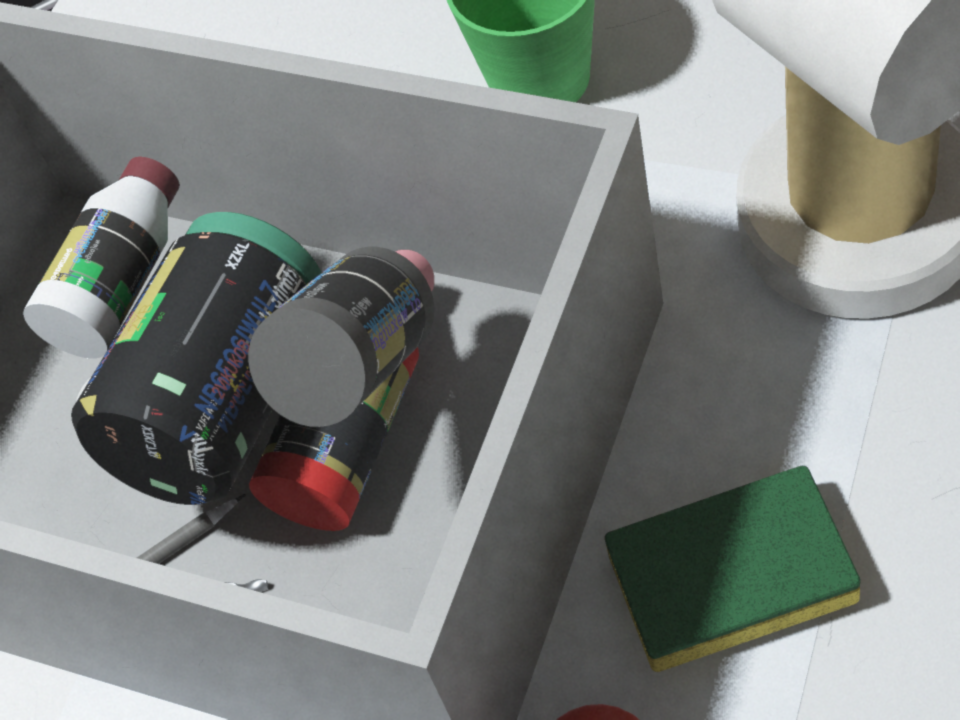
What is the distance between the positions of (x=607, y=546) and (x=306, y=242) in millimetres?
283

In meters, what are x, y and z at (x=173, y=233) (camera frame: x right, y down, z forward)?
(-0.188, -0.077, 1.107)

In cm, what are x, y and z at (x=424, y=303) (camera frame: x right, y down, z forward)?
(-2.8, -2.9, 91.2)

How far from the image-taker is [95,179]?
110.5 cm

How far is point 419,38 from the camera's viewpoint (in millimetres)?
1163

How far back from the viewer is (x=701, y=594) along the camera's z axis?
90.4cm

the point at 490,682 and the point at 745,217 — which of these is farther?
the point at 745,217

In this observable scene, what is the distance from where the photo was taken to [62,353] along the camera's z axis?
1072 mm

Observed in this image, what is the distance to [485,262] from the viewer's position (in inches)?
40.57

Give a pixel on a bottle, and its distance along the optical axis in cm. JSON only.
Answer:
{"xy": [343, 334], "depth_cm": 84.1}

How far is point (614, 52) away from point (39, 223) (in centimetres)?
37.2

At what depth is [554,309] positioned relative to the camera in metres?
0.832

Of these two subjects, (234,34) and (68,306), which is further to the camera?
(234,34)

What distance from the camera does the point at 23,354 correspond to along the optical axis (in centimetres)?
107.6

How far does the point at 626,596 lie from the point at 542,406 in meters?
0.133

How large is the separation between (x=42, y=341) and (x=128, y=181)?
168 millimetres

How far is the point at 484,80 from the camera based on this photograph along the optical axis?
1136mm
